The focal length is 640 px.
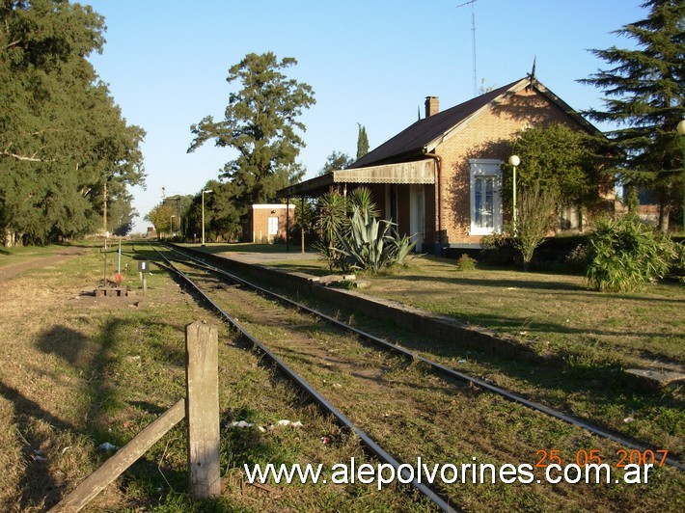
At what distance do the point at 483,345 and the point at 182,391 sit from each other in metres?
4.02

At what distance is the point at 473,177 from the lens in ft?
81.3

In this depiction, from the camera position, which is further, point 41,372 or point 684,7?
point 684,7

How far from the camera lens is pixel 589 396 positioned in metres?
6.25

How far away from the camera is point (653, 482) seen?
13.9 feet

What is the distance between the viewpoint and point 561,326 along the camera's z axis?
8773 millimetres

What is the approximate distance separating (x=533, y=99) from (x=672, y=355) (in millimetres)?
20500

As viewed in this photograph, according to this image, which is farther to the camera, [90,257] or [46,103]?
[90,257]

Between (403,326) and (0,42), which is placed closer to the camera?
(403,326)

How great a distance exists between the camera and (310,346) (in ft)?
31.6

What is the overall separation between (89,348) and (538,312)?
22.1ft

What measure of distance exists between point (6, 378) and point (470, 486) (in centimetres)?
546

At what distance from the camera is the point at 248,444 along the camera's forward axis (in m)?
5.08

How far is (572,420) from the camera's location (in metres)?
5.49

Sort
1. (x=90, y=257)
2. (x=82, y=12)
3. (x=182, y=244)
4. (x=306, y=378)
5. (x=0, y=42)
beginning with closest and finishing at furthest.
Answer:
(x=306, y=378)
(x=0, y=42)
(x=82, y=12)
(x=90, y=257)
(x=182, y=244)

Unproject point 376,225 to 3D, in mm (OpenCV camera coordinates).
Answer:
(917, -839, 17250)

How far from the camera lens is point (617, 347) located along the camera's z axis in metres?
7.45

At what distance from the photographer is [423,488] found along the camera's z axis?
13.5 ft

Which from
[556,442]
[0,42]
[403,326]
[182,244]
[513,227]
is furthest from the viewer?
[182,244]

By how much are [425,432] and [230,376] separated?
295 cm

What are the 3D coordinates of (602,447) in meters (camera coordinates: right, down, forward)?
(1.97, 1.45, 4.88)

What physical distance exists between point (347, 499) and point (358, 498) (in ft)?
0.26

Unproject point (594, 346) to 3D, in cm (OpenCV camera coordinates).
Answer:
(295, 105, 753)
